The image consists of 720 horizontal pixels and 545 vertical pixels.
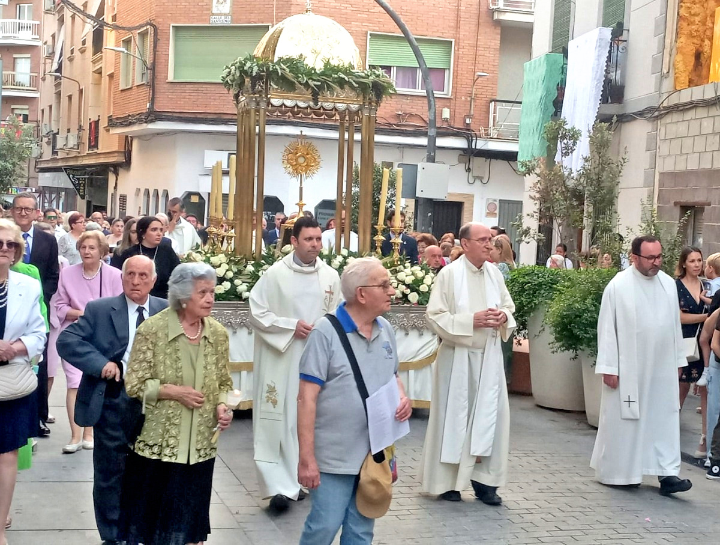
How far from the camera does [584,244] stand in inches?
763

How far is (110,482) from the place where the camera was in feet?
18.3

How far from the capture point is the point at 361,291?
183 inches

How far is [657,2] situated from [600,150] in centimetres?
253

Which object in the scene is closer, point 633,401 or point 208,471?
point 208,471

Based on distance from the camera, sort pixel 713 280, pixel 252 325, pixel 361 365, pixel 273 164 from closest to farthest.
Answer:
pixel 361 365 < pixel 252 325 < pixel 713 280 < pixel 273 164

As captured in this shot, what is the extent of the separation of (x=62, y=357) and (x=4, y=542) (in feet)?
3.38

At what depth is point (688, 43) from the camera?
16203 mm

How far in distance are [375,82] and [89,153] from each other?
2934 cm

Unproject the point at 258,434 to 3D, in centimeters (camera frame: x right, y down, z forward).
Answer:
(-68, 108, 698)

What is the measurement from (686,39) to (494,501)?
1120 centimetres

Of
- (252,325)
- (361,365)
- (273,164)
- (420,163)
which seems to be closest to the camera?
(361,365)

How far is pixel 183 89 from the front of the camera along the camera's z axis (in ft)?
89.5

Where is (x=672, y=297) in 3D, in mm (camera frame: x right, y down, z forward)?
(2315, 182, 7711)

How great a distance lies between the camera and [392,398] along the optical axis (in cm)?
471

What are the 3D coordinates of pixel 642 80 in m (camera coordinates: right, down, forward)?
(4.76, -3.23, 17.55)

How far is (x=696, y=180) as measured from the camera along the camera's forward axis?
1555 cm

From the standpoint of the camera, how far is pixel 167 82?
27.5 meters

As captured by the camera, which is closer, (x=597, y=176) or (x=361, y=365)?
(x=361, y=365)

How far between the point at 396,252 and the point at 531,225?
13.4 m

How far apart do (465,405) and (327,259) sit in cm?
321

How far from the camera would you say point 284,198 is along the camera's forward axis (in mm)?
26312

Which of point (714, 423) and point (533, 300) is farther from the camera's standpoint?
point (533, 300)
